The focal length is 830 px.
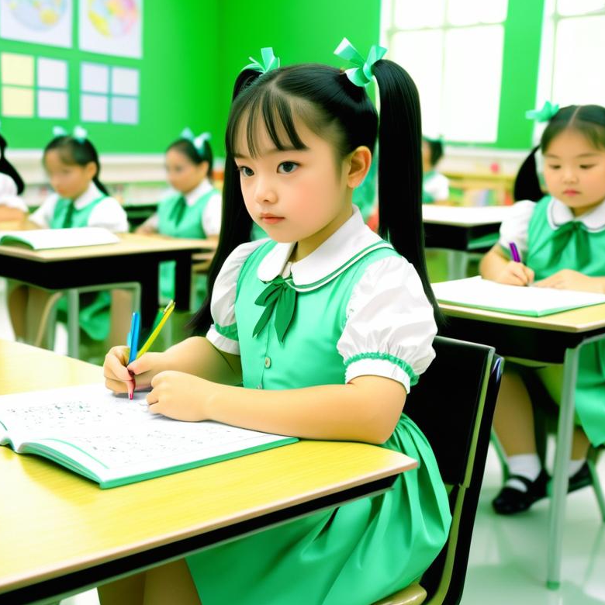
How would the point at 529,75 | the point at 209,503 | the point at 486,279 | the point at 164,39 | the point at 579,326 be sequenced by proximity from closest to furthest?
the point at 209,503
the point at 579,326
the point at 486,279
the point at 529,75
the point at 164,39

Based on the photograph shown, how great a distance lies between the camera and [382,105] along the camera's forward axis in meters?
1.04

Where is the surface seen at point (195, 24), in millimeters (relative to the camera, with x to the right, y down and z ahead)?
(-937, -2441, 7212)

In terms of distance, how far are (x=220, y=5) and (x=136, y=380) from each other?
6975 millimetres

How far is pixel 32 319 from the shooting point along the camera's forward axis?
10.4 feet

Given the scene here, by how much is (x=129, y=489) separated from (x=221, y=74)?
7161mm

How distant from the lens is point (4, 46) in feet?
18.7

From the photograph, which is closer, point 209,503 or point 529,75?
point 209,503

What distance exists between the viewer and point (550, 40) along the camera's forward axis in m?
5.65

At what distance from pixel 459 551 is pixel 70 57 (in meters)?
5.89

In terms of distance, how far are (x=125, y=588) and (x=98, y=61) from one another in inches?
234

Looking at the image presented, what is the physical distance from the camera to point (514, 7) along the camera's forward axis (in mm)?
5678

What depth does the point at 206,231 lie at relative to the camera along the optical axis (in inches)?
145

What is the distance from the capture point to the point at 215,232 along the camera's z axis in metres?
3.67

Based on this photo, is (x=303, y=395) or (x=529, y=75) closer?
(x=303, y=395)

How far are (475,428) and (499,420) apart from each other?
1.34 m

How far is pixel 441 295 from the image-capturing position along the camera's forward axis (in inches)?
75.9

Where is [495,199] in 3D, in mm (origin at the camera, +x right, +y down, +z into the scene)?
(1323, -706, 5683)

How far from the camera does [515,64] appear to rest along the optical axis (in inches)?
226

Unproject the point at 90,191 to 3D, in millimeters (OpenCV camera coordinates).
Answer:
(-914, -479, 3537)

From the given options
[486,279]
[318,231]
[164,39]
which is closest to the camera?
[318,231]

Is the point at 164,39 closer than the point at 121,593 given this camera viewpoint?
No

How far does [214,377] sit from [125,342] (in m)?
2.15
